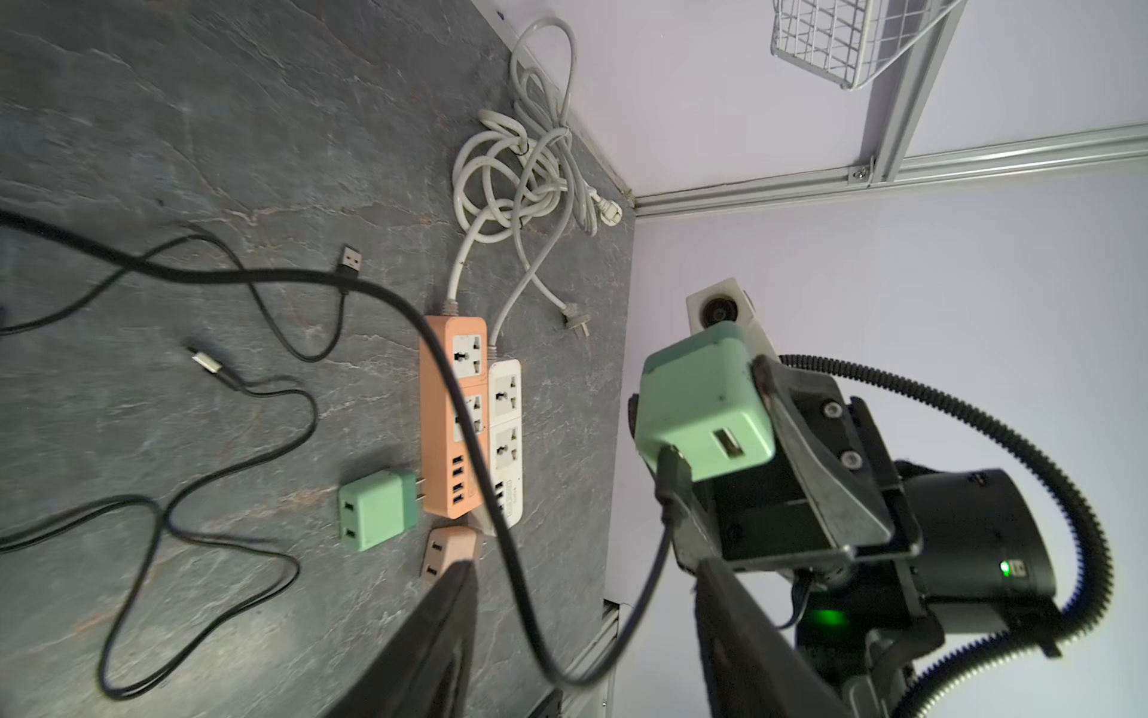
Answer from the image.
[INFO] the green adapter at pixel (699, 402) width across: 3.7 cm
